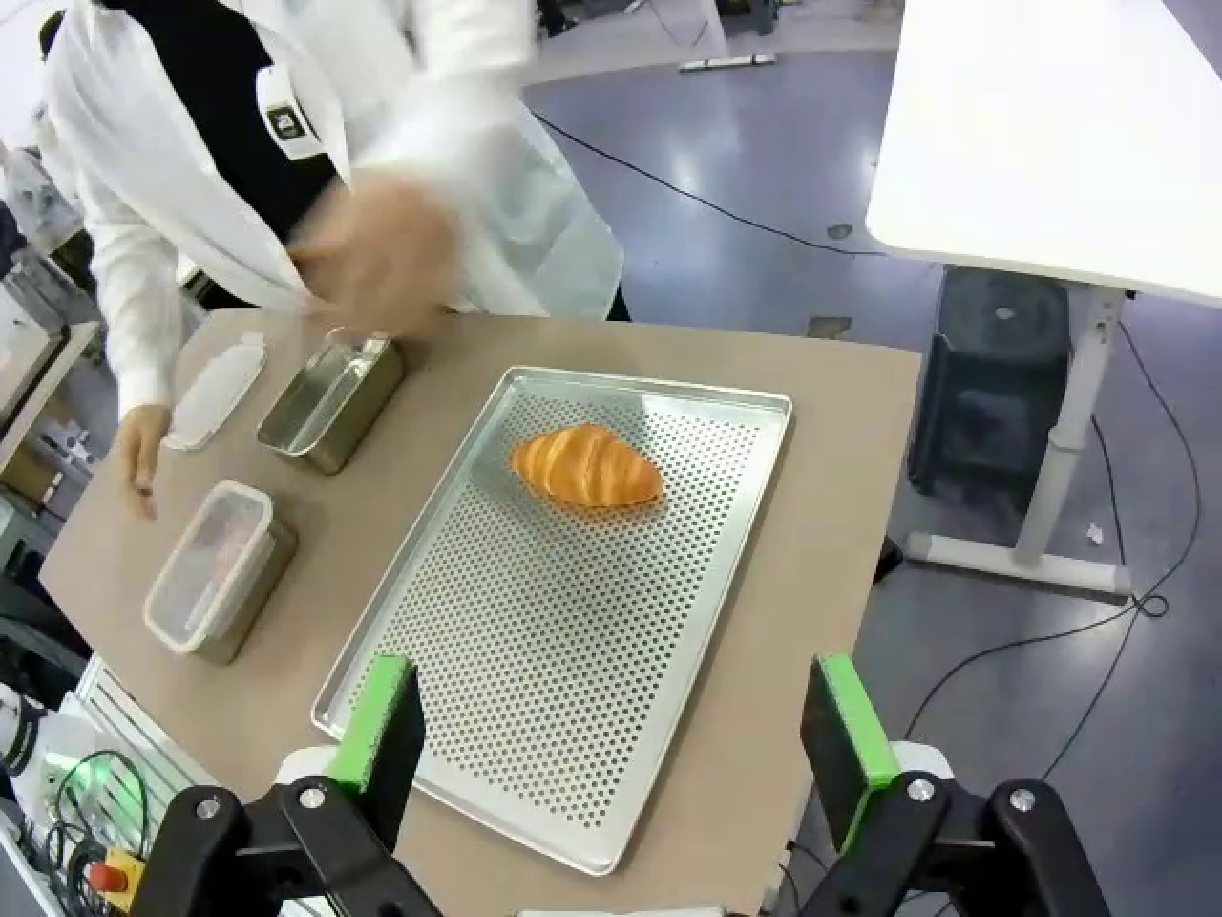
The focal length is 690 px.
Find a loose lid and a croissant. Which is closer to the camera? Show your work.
Loose lid: at (216, 392), depth ≈ 92.8 cm
Croissant: at (587, 469), depth ≈ 56.3 cm
Depths: 56.3 < 92.8
Answer: croissant
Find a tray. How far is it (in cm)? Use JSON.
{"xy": [556, 669], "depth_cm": 51.5}
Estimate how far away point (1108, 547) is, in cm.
120.3
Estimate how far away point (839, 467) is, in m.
0.54
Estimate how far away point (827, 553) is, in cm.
49.8
